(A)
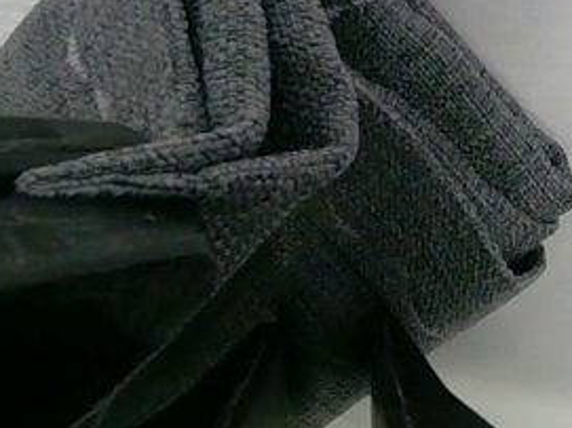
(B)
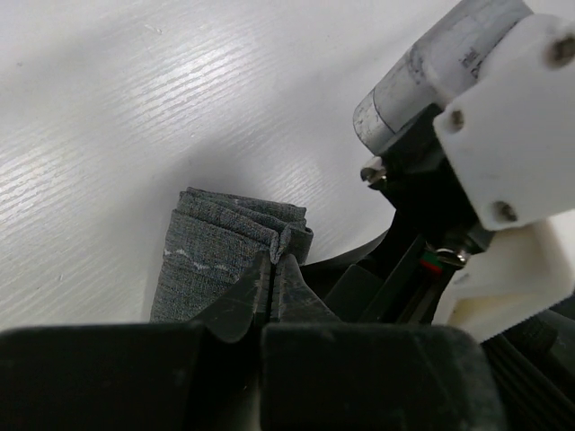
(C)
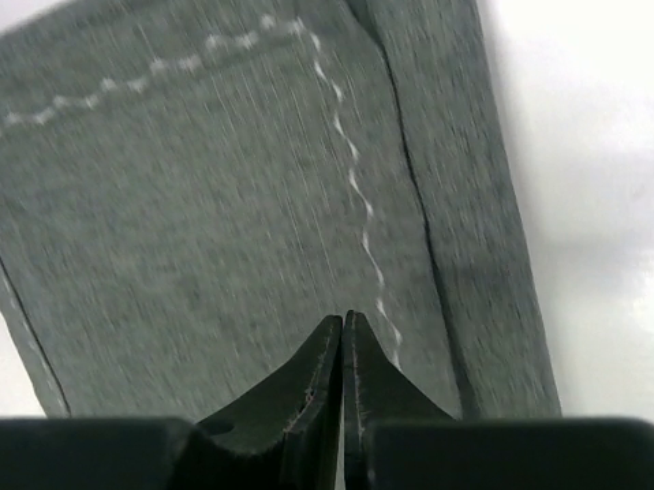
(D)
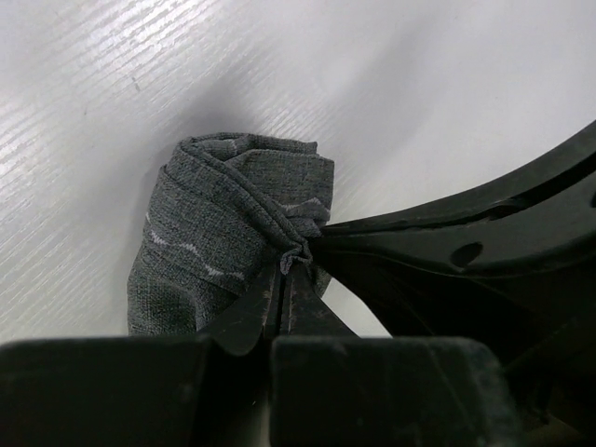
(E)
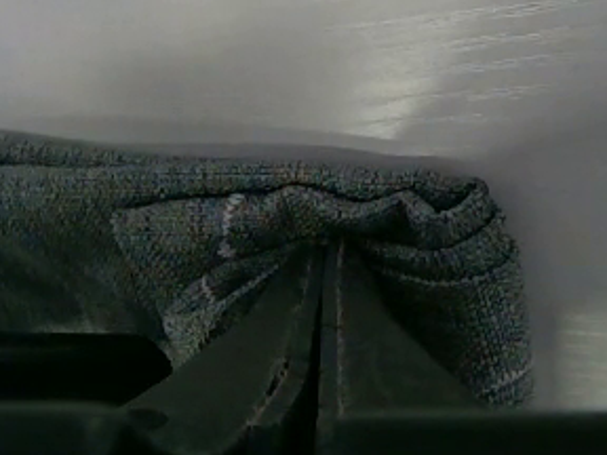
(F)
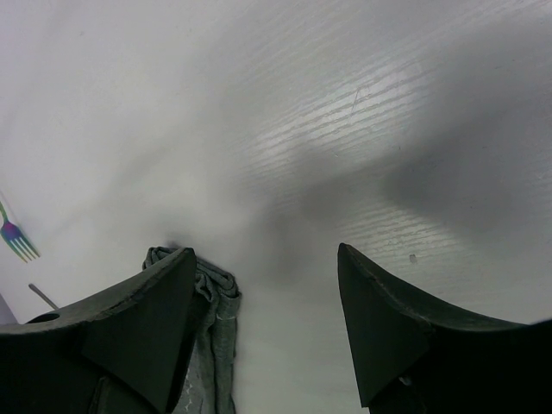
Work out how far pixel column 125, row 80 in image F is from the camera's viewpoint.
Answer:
9.5 inches
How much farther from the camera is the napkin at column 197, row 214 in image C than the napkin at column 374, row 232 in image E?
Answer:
2.7 inches
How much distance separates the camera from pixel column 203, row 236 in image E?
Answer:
6.2 inches
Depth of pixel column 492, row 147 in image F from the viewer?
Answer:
5.3 inches
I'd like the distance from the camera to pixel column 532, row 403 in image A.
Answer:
6.2 inches
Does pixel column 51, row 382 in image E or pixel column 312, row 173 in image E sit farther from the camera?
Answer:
pixel column 51, row 382 in image E
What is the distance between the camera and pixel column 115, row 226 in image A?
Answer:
2.9 inches
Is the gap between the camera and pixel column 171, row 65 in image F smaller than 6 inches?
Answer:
no
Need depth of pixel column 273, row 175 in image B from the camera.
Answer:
8.4 inches
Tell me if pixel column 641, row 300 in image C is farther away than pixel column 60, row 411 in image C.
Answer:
no
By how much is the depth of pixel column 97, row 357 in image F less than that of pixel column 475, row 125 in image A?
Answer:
2.5 inches
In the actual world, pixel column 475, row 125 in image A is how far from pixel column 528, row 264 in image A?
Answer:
1.1 inches
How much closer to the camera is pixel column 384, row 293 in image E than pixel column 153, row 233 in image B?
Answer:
1.8 inches
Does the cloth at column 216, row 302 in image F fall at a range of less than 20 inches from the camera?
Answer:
yes
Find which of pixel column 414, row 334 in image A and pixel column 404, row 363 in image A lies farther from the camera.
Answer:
pixel column 414, row 334 in image A
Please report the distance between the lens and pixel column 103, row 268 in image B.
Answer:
7.1 inches
